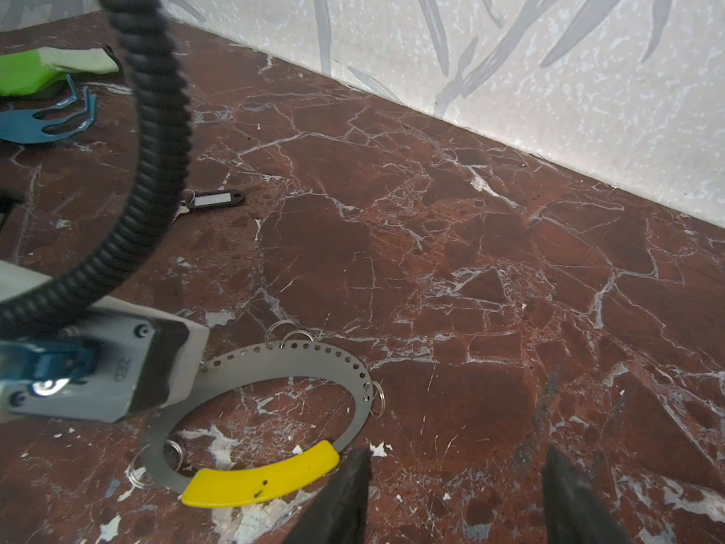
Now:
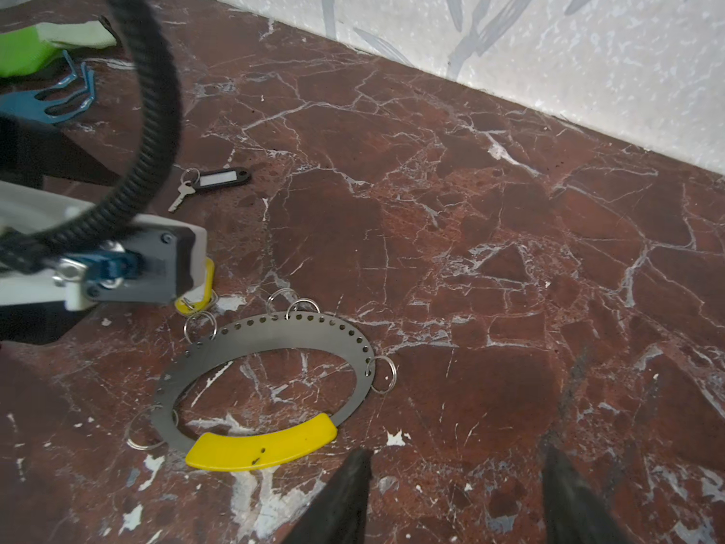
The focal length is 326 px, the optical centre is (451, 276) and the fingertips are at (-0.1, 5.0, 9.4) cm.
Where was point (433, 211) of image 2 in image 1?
[419, 236]
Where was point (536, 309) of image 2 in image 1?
[512, 329]
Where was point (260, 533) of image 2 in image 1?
[241, 542]
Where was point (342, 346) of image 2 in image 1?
[341, 374]
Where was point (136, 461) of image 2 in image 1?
[116, 472]
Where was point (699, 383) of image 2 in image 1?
[661, 399]
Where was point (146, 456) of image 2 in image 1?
[127, 467]
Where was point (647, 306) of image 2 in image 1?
[614, 327]
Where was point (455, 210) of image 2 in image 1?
[439, 236]
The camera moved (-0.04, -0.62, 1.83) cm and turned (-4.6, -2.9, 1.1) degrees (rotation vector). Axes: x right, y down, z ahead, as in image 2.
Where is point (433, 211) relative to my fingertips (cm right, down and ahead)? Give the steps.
Match in image 1: (419, 236)
Lens distortion: small
Without the rotation = (419, 236) rotated by (4.6, 2.9, -1.1) degrees = (434, 210)
Disparity in x = 434 - 433 = 1 px, too small to triangulate
Depth: about 31.3 cm
Right of the camera: about -1.7 cm
Down from the camera: about -5.8 cm
From the fingertips = (right, down, depth) - fingertips = (-1.7, -5.8, 31.3) - (-0.1, 5.0, 9.4) = (-1.6, -10.8, 21.9) cm
If I closed now, would that point be between the fingertips? no
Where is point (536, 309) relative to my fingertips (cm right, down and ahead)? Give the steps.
Match in image 1: (512, 329)
Lens distortion: small
Without the rotation = (512, 329) rotated by (4.6, 2.9, -1.1) degrees = (529, 302)
Disparity in x = 529 - 536 = -7 px, too small to triangulate
Depth: about 26.7 cm
Right of the camera: about 6.9 cm
Down from the camera: about 2.5 cm
From the fingertips = (right, down, depth) - fingertips = (6.9, 2.5, 26.7) - (-0.1, 5.0, 9.4) = (7.0, -2.5, 17.3) cm
If I closed now, would that point be between the fingertips? no
